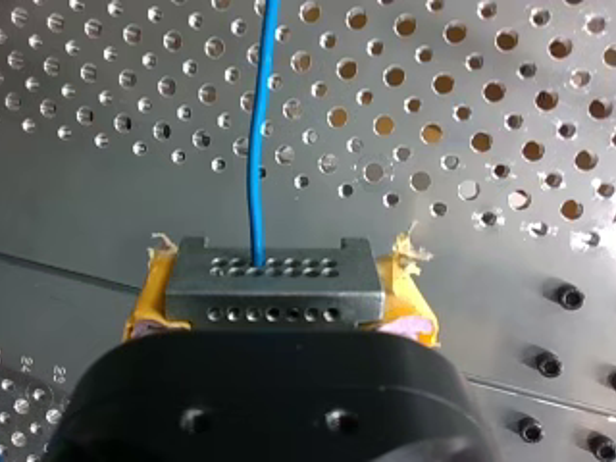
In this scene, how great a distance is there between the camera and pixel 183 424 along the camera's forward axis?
2.80 inches

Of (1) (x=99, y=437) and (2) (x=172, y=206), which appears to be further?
(2) (x=172, y=206)

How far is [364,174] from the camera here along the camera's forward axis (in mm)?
253

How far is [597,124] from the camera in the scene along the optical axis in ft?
0.767

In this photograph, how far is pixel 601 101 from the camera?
23.4cm

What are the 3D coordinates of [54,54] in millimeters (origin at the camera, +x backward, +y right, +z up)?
(-271, -121, 84)

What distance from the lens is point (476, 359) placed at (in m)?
0.256

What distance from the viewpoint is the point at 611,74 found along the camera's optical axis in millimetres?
230

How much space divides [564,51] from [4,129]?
0.257m

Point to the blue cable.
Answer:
[256,145]

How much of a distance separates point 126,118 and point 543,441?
0.784 feet

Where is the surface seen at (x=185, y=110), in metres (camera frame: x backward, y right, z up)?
(-0.265, -0.057, 0.056)

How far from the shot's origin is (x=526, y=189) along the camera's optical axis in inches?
9.54

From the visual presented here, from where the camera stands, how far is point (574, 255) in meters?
0.243

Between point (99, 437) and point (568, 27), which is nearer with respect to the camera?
point (99, 437)

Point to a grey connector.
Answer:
[274, 274]

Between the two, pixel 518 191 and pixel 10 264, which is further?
pixel 10 264

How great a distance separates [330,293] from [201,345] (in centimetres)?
3.5

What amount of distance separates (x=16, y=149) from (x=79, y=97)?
4.5 centimetres
